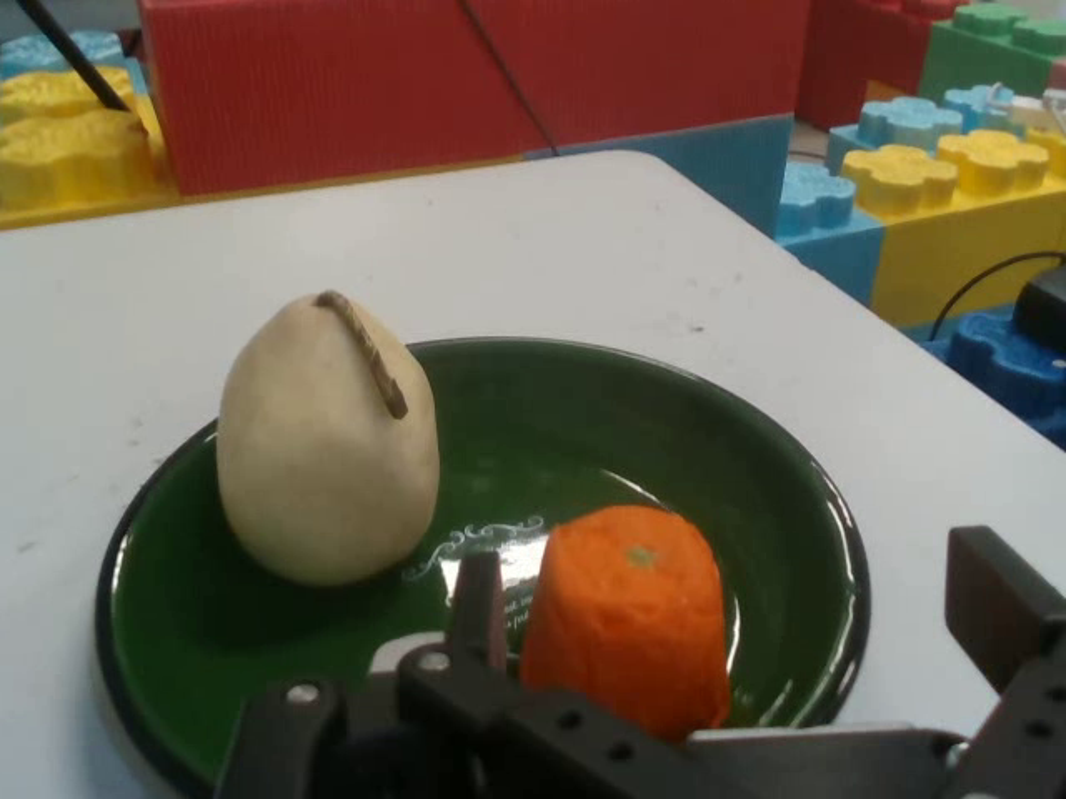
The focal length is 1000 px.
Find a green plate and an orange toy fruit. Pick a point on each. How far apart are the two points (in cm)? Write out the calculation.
Green plate: at (560, 431), depth ≈ 38.4 cm
Orange toy fruit: at (627, 616), depth ≈ 24.8 cm
Offset across the image ≈ 4.3 cm
Depth offset = 38.4 − 24.8 = 13.6 cm
Straight-line distance = √(offset across the image² + depth offset²) = √(4.3² + 13.6²) = 14.3 cm
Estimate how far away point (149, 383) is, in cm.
42.4
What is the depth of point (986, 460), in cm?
39.0
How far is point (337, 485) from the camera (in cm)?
28.7
